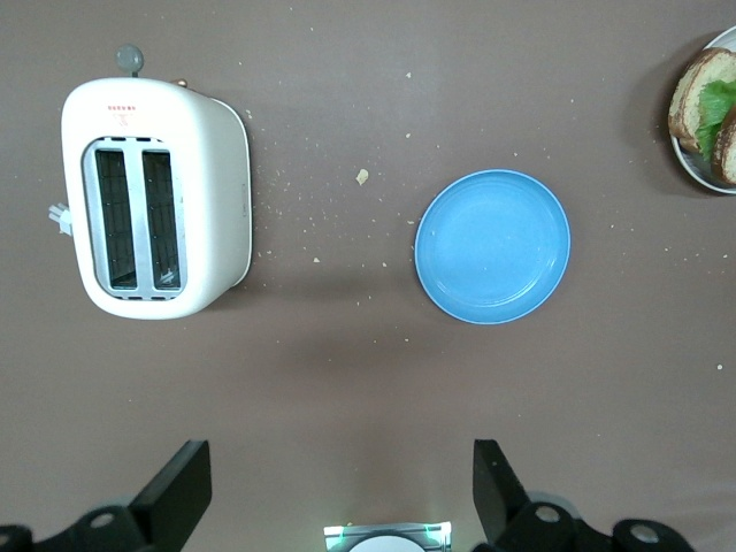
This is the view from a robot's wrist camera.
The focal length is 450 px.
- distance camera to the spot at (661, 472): 26 inches
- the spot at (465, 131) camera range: 22 inches
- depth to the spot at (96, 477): 26 inches
